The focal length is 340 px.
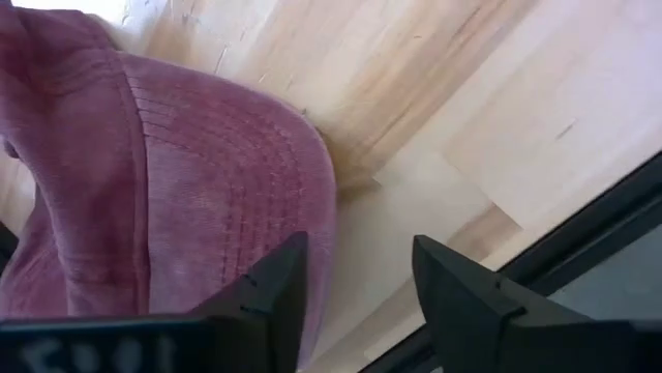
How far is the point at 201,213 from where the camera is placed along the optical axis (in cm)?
15.1

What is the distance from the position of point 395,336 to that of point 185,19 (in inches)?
7.03

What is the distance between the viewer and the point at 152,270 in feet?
0.526

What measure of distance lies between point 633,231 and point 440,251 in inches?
3.57

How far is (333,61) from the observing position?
0.136m

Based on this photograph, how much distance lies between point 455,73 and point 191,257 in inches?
5.44

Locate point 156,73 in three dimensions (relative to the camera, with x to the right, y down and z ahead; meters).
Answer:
(-0.078, -0.051, 0.147)

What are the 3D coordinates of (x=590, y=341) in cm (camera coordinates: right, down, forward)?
(3.3, 1.9, 4.2)

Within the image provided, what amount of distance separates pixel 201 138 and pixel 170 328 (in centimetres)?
12.3

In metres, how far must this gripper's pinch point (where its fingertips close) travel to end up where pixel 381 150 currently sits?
0.048

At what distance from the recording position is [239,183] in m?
0.145

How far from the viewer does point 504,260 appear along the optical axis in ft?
0.462

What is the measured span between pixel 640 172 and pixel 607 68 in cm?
3.9

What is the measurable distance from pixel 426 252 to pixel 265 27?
11.1 centimetres

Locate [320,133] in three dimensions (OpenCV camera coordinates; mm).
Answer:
(-6, -25, 146)

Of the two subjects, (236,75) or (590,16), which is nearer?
(590,16)

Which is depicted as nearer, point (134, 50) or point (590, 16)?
point (590, 16)

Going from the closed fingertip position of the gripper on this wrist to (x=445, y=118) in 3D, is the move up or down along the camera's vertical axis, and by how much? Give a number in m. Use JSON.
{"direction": "up", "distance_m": 0.047}

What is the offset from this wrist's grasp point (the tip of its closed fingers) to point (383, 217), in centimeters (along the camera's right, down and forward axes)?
(1.2, -0.7, 4.0)

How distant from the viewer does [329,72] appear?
0.137 meters

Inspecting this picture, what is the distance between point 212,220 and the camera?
0.151 metres

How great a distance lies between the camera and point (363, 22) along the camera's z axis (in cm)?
12.8

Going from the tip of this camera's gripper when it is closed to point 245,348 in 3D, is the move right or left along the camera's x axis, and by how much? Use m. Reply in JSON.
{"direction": "left", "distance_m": 0.023}

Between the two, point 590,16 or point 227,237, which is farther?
point 227,237

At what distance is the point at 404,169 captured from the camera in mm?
141
